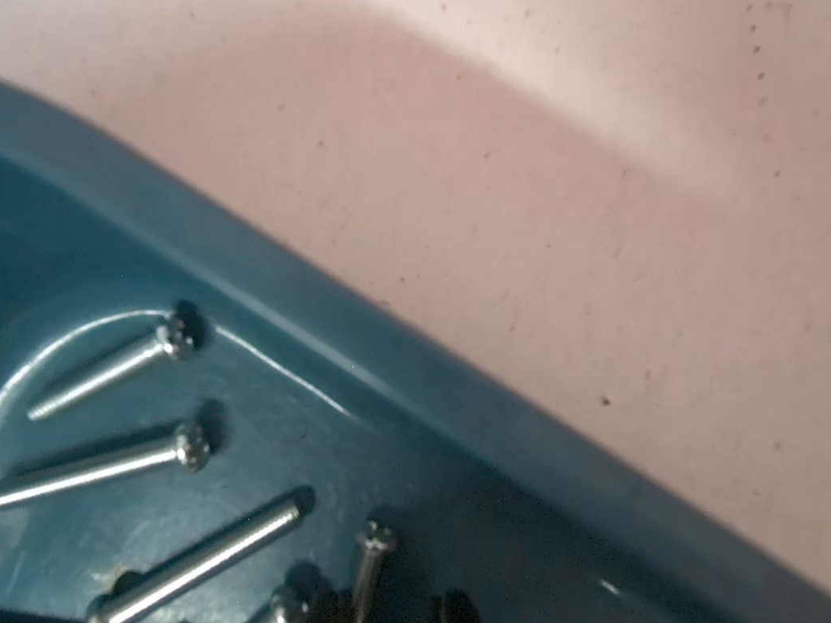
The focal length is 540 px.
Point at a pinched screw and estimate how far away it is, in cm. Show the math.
Location: (184, 447)
Endpoints: (12, 481), (209, 443)
Apparent size = sqrt((209 - 12)^2 + (481 - 443)^2) = 201 px
Real size: about 3.8 cm
Depth = focal length * real size / apparent size = 540 * 3.8 / 201 = 10.2 cm
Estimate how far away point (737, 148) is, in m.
0.109
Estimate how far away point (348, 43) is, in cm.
10.9
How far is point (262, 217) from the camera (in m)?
0.108
